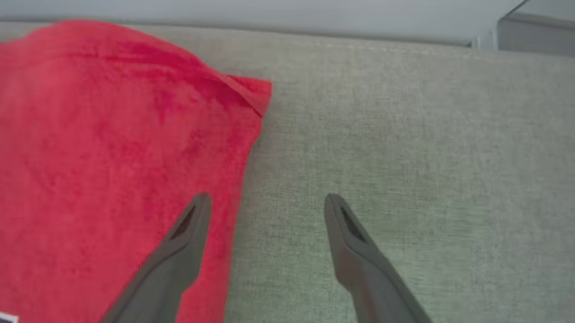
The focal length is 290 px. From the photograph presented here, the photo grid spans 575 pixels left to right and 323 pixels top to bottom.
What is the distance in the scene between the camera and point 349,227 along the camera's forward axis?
0.098 m

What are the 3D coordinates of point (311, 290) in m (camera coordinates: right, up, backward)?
(0.012, -0.068, -0.155)

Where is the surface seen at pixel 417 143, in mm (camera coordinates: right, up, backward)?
(75, 10, -175)

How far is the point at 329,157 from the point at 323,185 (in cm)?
1.6

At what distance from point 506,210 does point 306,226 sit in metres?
0.120

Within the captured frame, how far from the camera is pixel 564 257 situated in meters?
0.178

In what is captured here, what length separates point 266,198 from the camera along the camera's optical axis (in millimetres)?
160

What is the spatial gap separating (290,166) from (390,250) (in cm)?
7.1

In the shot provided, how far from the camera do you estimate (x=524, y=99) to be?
0.184 m

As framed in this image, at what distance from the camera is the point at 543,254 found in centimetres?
17.7

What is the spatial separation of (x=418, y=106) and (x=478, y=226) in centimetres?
7.7

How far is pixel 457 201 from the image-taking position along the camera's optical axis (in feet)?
0.574

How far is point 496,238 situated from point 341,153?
0.101 meters

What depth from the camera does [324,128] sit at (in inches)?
6.71

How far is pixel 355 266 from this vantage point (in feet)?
0.283

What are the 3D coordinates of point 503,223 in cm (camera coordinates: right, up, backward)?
(12.5, -3.6, -17.6)

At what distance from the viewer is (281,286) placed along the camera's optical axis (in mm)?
154

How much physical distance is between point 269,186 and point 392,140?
7.7cm
